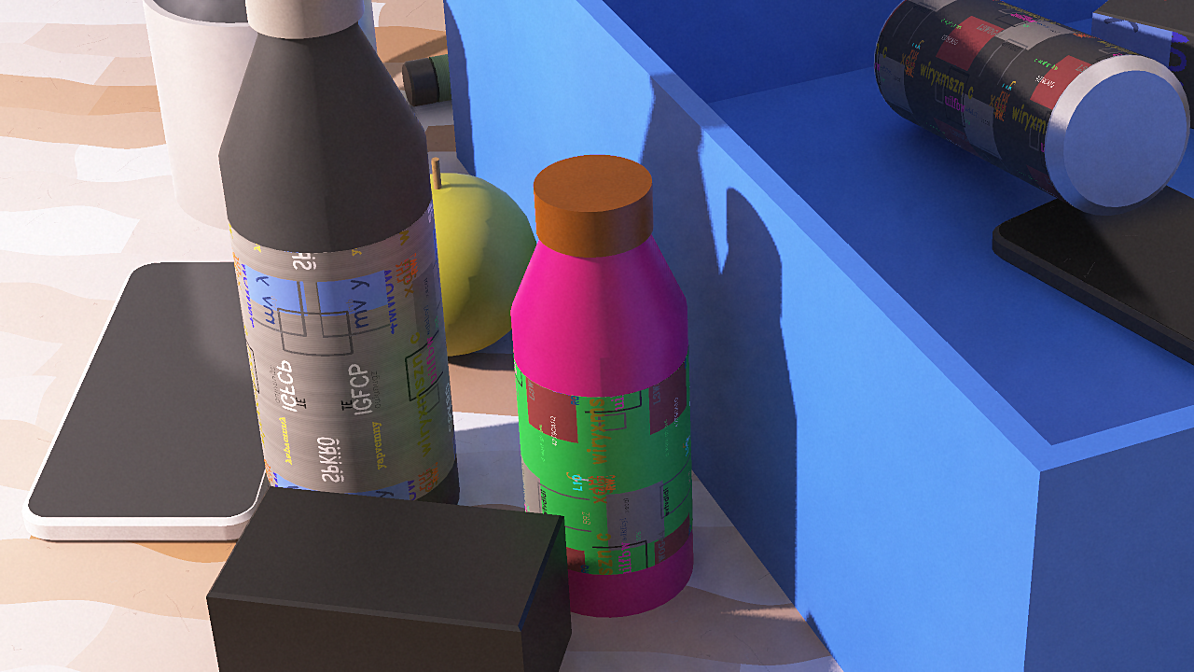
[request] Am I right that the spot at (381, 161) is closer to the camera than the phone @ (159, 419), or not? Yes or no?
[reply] Yes
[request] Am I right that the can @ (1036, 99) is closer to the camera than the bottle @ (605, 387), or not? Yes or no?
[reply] No
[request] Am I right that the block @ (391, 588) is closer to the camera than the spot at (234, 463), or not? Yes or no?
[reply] Yes
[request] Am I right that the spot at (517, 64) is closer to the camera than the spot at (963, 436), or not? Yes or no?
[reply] No
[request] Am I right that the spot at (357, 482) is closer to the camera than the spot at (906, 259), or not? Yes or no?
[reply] Yes
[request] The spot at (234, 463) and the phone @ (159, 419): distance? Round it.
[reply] About 4 centimetres
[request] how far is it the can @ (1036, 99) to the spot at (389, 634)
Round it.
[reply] About 29 centimetres
